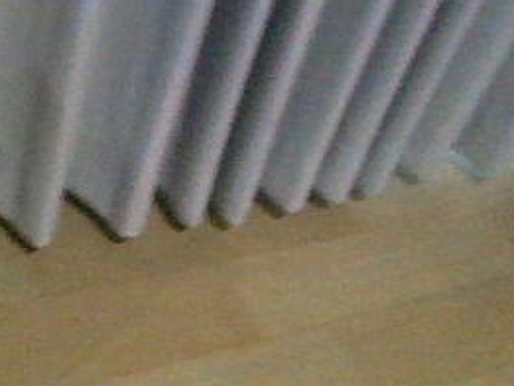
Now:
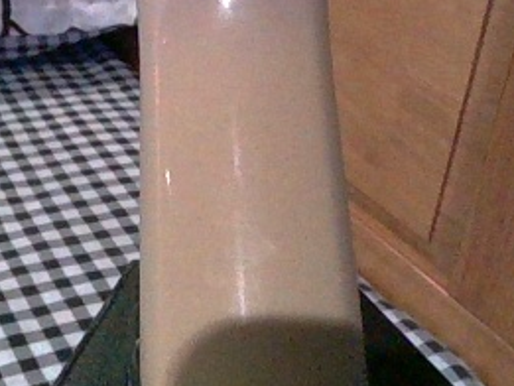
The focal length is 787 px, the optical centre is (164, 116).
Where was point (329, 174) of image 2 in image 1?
moved
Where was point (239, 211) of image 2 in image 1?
moved
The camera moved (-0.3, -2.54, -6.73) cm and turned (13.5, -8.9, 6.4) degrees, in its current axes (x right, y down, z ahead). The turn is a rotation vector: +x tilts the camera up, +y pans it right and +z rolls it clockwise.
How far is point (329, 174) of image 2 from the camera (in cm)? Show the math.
Same point in image 1: it moved, so can't triangulate
Estimated depth ≈ 8.3 cm
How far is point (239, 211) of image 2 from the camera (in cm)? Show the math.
Same point in image 1: it moved, so can't triangulate
Estimated depth ≈ 7.9 cm
